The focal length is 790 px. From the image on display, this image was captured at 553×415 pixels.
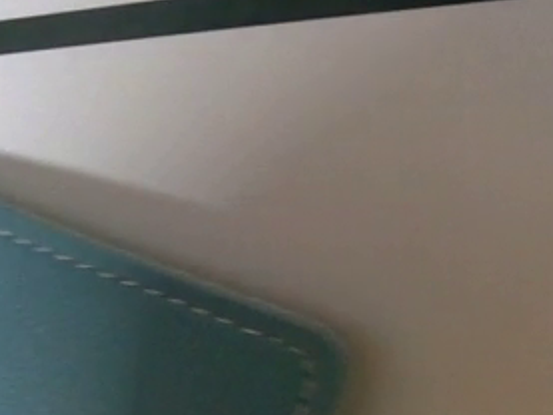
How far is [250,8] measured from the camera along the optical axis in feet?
0.28

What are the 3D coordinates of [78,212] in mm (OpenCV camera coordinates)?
(-24, 1, 97)

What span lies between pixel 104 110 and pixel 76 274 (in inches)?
0.78

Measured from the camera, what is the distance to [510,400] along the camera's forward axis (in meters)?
0.09

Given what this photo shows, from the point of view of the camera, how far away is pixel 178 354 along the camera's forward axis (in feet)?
0.30

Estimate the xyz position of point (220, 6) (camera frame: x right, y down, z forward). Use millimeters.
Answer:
(-6, -21, 85)

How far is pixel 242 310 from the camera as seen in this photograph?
0.290 feet

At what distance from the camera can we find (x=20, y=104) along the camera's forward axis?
9.6 centimetres

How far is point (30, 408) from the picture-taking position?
98mm

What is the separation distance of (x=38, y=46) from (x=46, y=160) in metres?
0.01

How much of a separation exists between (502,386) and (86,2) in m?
0.06

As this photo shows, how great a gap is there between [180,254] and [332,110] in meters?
0.03

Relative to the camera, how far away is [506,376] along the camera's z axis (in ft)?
0.28

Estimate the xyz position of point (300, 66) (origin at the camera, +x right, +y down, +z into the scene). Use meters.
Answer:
(0.002, -0.015, 0.084)

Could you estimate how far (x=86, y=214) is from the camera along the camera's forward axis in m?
0.10

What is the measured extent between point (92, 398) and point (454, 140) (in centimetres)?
5.2

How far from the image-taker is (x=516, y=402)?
85 mm
